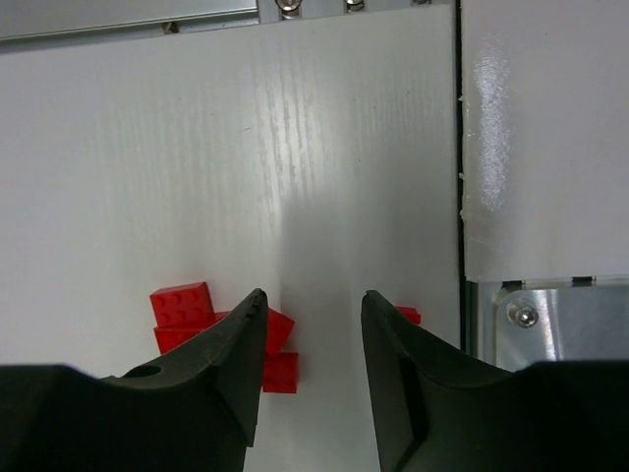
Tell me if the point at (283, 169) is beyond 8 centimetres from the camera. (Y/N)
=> Y
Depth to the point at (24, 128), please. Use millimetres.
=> 173 millimetres
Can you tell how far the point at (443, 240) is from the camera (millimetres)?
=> 167 millimetres
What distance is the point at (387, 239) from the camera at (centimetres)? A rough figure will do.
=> 17 centimetres
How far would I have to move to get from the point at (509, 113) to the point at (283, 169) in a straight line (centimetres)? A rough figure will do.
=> 9 centimetres
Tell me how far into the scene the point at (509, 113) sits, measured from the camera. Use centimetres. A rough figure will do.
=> 15 centimetres
